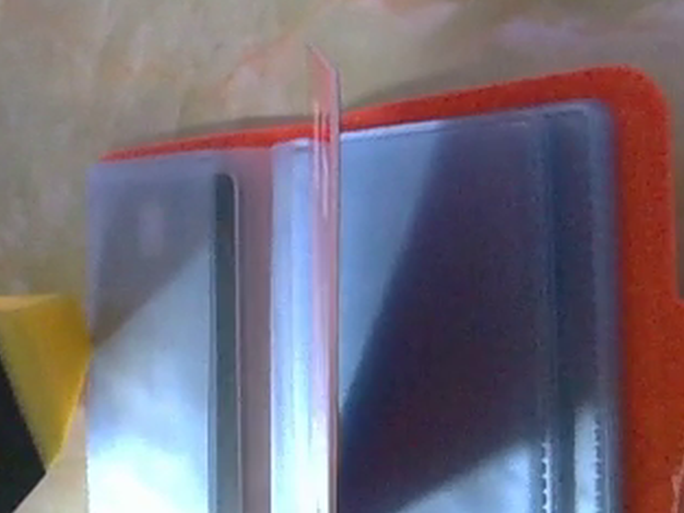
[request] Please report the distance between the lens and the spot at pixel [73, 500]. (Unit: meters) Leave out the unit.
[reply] 0.224
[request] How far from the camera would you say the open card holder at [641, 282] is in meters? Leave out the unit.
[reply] 0.110
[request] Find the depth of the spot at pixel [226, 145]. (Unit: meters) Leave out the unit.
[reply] 0.174
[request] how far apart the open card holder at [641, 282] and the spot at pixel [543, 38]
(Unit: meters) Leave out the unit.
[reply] 0.042
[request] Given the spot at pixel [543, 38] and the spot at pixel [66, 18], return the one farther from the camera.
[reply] spot at pixel [66, 18]
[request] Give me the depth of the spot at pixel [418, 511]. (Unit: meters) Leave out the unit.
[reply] 0.128
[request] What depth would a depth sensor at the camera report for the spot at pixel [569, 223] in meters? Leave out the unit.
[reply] 0.113
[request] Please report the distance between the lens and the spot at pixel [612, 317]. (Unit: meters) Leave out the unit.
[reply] 0.111
